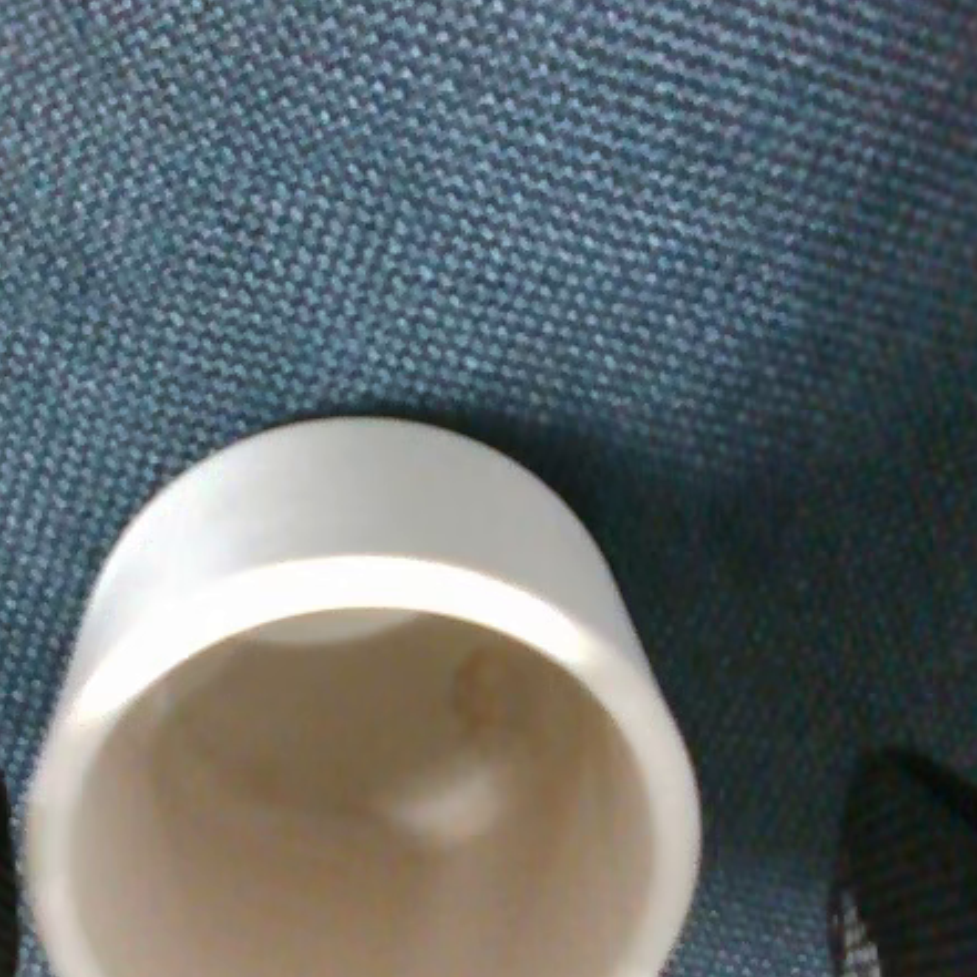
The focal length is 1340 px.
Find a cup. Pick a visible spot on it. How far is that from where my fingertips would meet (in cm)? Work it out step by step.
Where the fingertips would meet: pixel (414, 852), depth ≈ 12.4 cm
Cup: pixel (362, 792), depth ≈ 14.4 cm
Forward = object depth - fingertip depth = 14.4 - 12.4 = 2.0 cm
Right of the fingertips ≈ -0.5 cm
Down from the fingertips ≈ -0.2 cm
Straight-line distance = √(forward² + right² + down²) = √(2.0² + (-0.5)² + (-0.2)²) = 2.1 cm
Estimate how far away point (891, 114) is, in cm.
12.3
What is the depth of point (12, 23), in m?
0.12
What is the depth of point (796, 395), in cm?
13.3
